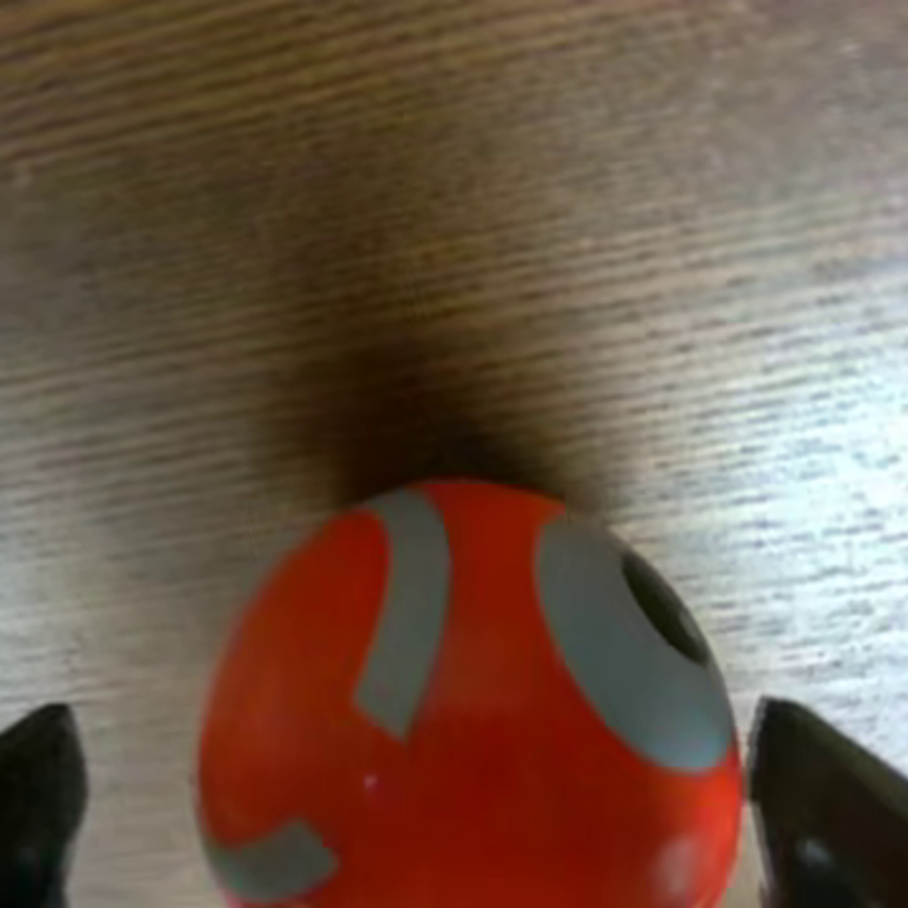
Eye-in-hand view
- Looking at the wrist feed, should the fingers be moved up or down to point at the orange ball?
A) up
B) down
- A) up
